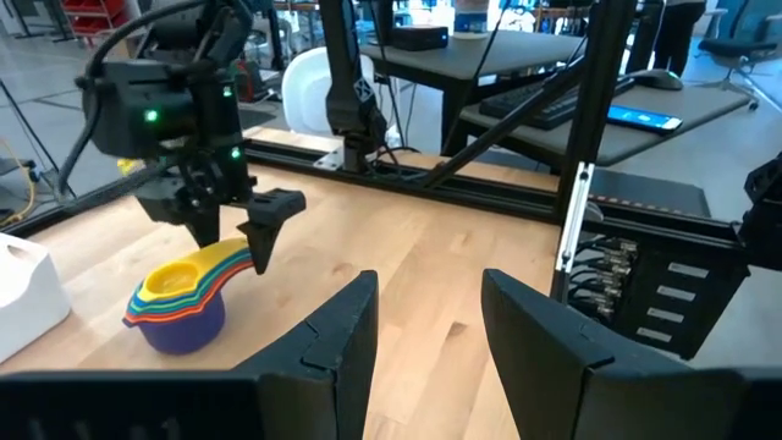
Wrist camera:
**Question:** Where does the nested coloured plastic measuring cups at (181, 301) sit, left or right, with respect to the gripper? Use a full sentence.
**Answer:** In this image, the nested coloured plastic measuring cups at (181, 301) sits on the gripper's left.

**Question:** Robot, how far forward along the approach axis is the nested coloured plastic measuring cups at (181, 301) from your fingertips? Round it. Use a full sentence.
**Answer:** Measured along the approach axis, the fingertips are short of the nested coloured plastic measuring cups at (181, 301) by 9 in.

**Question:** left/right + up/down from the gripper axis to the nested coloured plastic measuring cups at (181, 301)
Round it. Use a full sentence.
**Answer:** Aligning the claw with the nested coloured plastic measuring cups at (181, 301) in gripper coordinates takes 9 in left and 6 in down.

